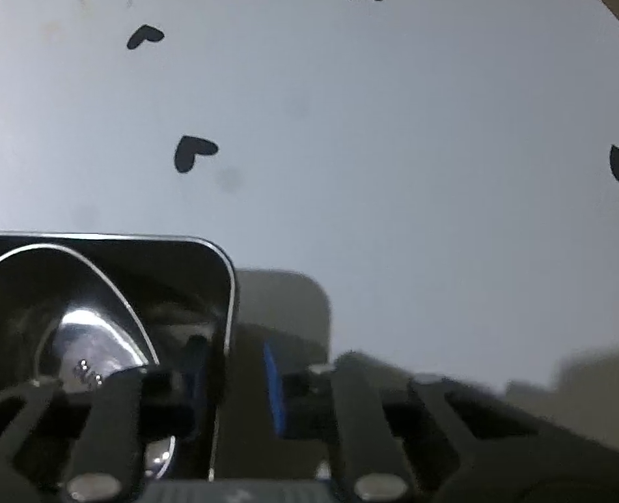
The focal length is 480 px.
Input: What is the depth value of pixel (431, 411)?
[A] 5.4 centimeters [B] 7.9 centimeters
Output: B
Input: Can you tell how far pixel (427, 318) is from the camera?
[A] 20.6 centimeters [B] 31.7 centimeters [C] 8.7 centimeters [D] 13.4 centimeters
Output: A
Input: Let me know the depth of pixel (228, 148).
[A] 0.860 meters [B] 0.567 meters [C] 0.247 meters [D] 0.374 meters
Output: C
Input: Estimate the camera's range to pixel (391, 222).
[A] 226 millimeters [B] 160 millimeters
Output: A
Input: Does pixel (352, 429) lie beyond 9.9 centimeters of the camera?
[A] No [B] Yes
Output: A
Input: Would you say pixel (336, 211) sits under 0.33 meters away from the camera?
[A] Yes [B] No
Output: A
